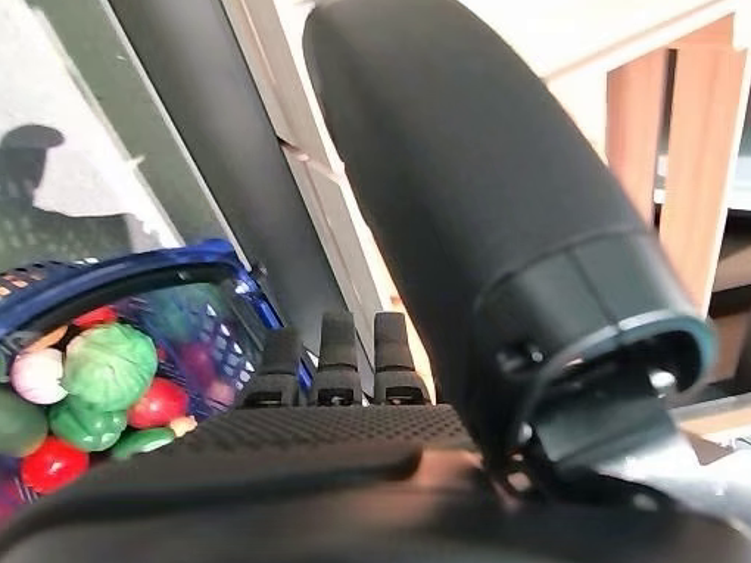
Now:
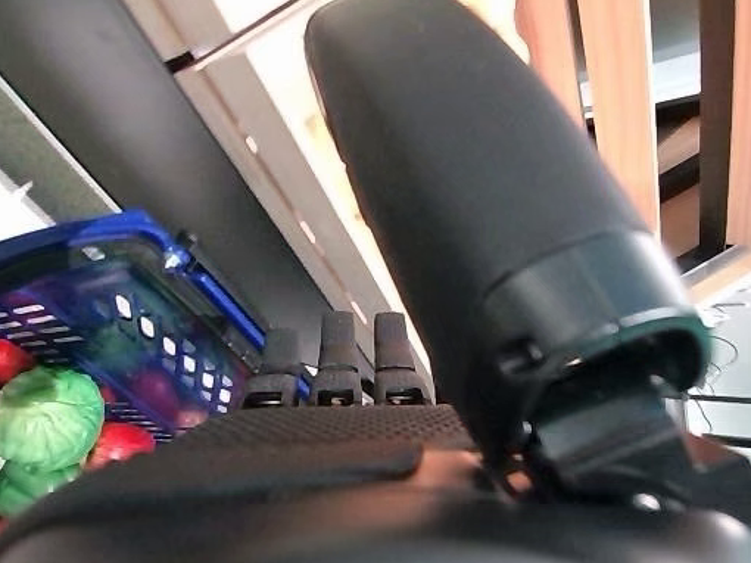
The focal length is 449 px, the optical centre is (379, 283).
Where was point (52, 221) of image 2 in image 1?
[153, 195]
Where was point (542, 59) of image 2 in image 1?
[624, 166]
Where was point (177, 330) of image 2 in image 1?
[231, 335]
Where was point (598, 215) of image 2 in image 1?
on the gripper
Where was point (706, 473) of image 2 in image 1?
on the gripper
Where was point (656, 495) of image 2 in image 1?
on the gripper
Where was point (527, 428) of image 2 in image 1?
on the gripper
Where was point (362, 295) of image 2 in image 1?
hidden
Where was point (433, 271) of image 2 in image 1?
on the gripper
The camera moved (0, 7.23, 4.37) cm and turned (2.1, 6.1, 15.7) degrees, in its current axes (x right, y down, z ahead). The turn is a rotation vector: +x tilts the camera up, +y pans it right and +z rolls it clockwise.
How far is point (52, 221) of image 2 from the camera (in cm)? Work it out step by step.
In image 1: (153, 195)
Lens distortion: small
With the camera's turn undone = (153, 195) rotated by (-2.1, -6.1, -15.7) degrees = (77, 282)
Parallax in y = 282 - 221 = 61 px
Pixels from centre = 282 - 283 = -1 px
Depth = (focal length × move down - pixels from centre × move ahead) / parallax = (449 × 7.23 - (-1) × 4.37) / 61 = (3246.27 - (-4.37)) / 61 = 3250.64 / 61 = 53.3 cm
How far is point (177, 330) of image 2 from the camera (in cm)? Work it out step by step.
In image 1: (231, 335)
Lens distortion: small
With the camera's turn undone = (231, 335) rotated by (-2.1, -6.1, -15.7) degrees = (198, 401)
Parallax in y = 401 - 330 = 71 px
Pixels from centre = 401 - 283 = 118 px
Depth = (focal length × move down - pixels from centre × move ahead) / parallax = (449 × 7.23 - 118 × 4.37) / 71 = (3246.27 - 515.66) / 71 = 2730.61 / 71 = 38.5 cm
